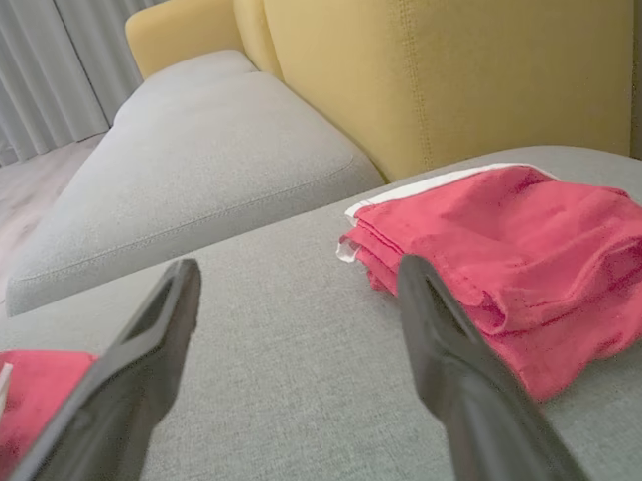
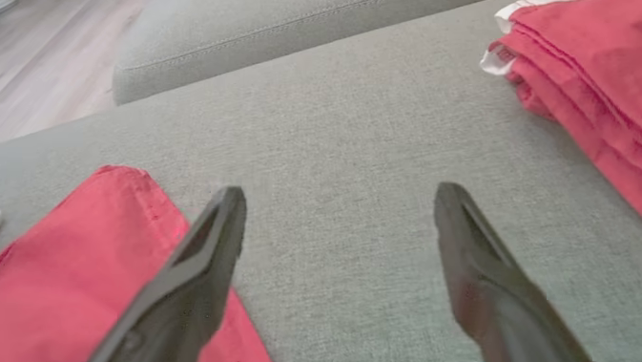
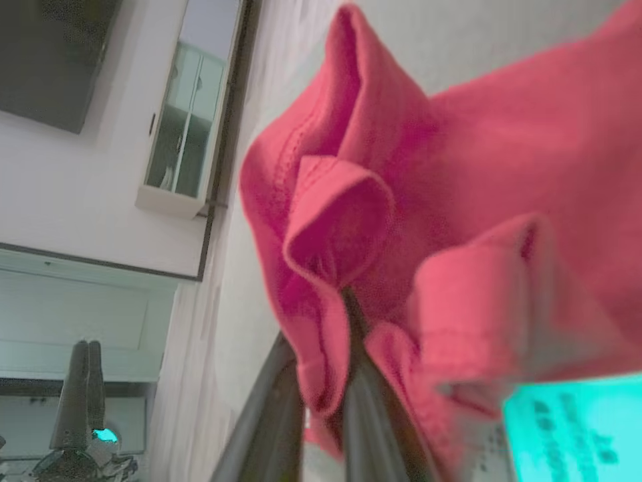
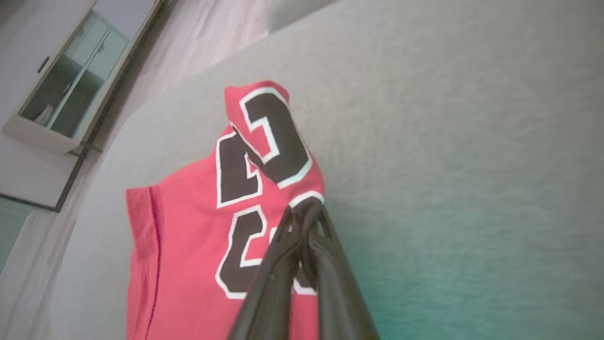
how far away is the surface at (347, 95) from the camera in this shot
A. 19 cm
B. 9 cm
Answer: A.
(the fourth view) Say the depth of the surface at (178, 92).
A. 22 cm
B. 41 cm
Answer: B.
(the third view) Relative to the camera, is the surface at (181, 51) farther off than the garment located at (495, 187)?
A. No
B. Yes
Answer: B.
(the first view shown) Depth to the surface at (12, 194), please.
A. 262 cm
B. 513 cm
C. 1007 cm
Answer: A.
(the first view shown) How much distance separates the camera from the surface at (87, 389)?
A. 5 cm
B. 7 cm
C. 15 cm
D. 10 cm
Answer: B.
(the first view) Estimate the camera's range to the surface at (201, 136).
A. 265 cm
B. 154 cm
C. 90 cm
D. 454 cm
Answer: C.
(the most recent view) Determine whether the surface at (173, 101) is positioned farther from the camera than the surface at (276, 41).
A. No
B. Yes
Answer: B.
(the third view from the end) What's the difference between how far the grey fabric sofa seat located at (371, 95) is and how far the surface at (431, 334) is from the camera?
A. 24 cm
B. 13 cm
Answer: B.
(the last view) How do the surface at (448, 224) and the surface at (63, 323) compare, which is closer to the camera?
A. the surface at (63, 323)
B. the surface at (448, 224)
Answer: B.
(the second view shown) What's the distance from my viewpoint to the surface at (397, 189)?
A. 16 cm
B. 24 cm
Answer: B.
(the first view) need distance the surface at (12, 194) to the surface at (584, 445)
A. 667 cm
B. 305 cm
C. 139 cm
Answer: B.
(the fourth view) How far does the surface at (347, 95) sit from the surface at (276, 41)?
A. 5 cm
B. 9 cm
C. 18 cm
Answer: C.
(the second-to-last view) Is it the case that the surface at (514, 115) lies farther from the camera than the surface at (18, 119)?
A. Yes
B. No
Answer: B.
